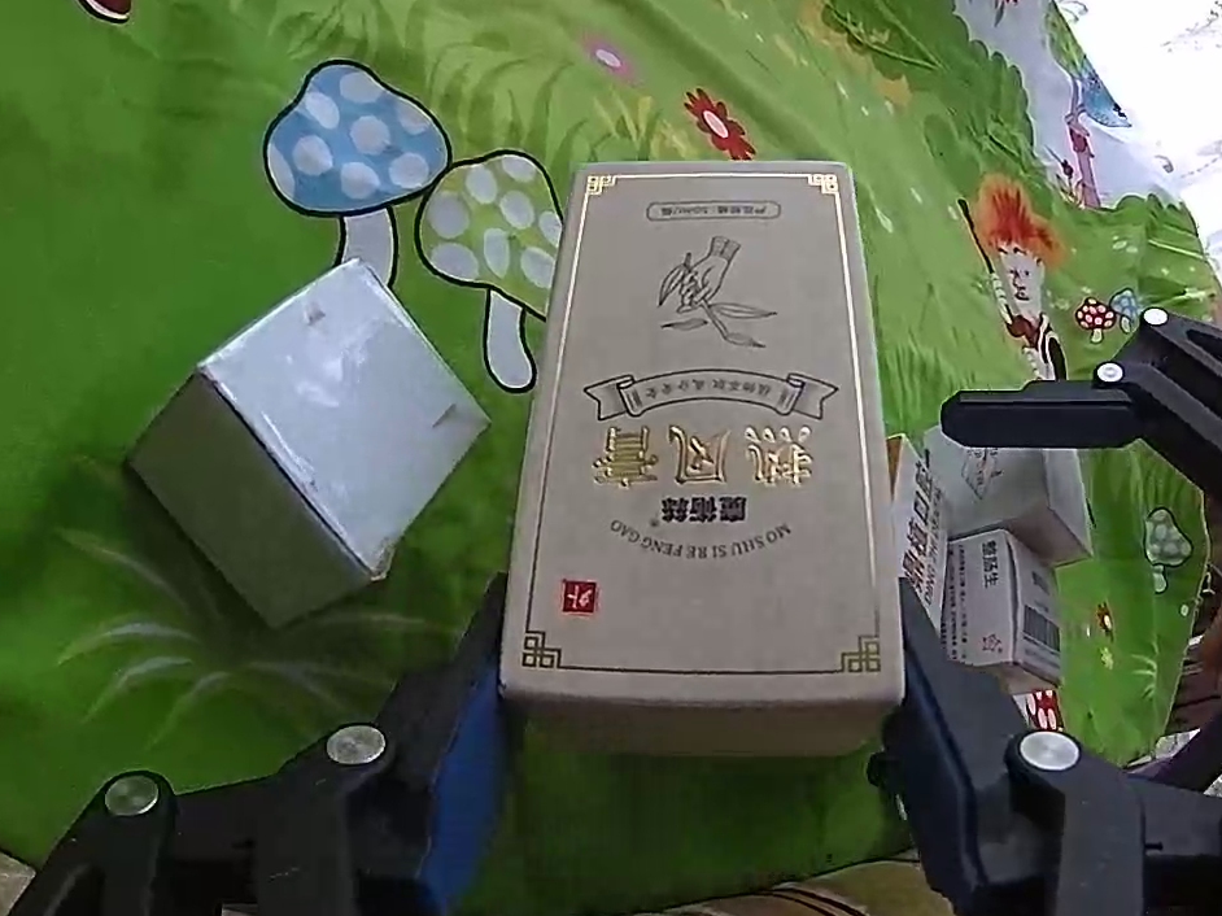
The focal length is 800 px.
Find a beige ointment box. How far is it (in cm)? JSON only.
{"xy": [701, 554], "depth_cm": 10.1}
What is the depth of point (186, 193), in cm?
13.0
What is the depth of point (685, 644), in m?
0.095
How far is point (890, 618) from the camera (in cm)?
9.6
